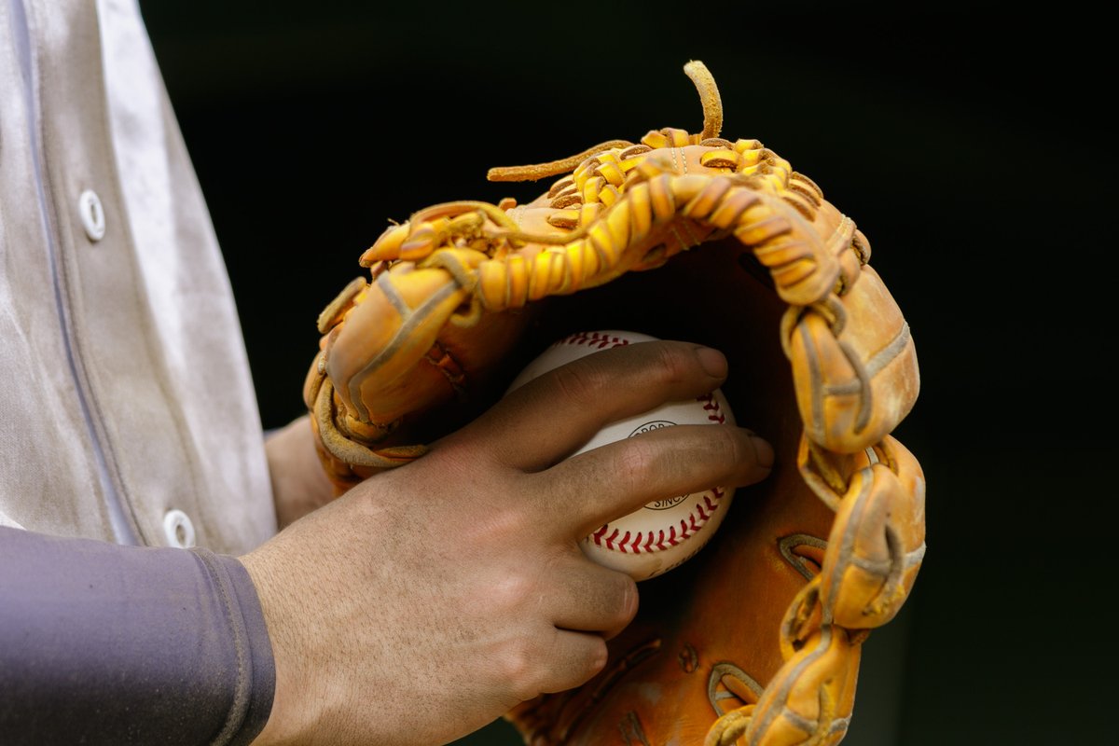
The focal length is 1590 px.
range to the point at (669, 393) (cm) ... 46.5
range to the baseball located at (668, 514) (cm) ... 46.8
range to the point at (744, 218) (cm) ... 40.9
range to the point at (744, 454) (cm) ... 46.8
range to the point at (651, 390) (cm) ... 46.1
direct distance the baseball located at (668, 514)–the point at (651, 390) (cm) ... 3.8
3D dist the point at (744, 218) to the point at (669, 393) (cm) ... 7.4
